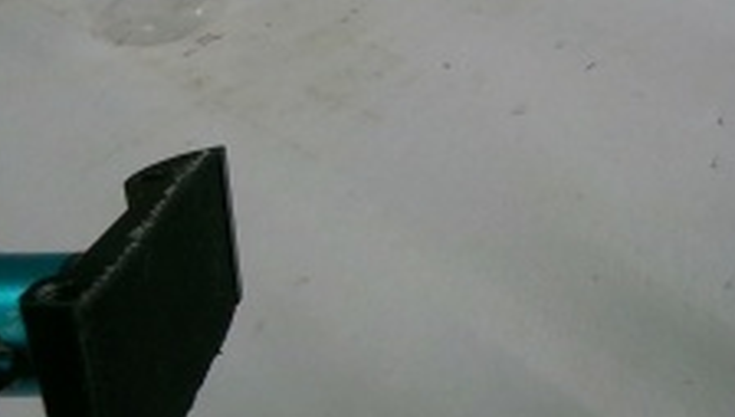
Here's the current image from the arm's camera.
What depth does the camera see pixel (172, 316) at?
about 82 millimetres

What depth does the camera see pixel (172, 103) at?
about 219 millimetres

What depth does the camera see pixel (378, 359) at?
about 148 millimetres

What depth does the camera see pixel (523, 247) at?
about 164 millimetres

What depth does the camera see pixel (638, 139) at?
about 187 millimetres

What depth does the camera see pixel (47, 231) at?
about 185 millimetres

